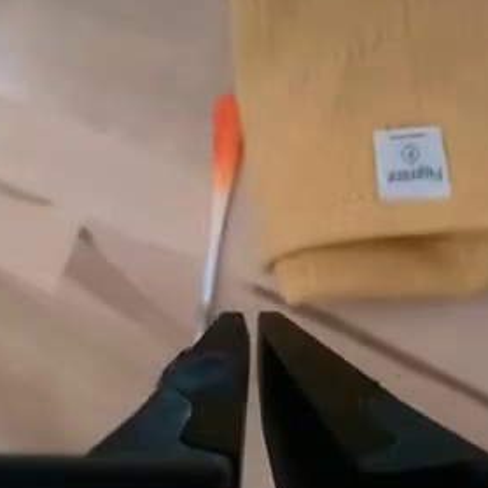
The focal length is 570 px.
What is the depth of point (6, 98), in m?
0.32
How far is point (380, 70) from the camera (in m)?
0.26
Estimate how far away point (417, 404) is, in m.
0.24
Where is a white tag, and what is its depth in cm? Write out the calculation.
Position in the image: (424, 168)
Opposite edges: (377, 167), (447, 161)
Apparent size = sqrt((447 - 377)^2 + (167 - 161)^2) = 70 px
True size ≈ 2.9 cm
Distance from the camera = focal length * true size / apparent size = 570 * 2.9 / 70 = 23.6 cm
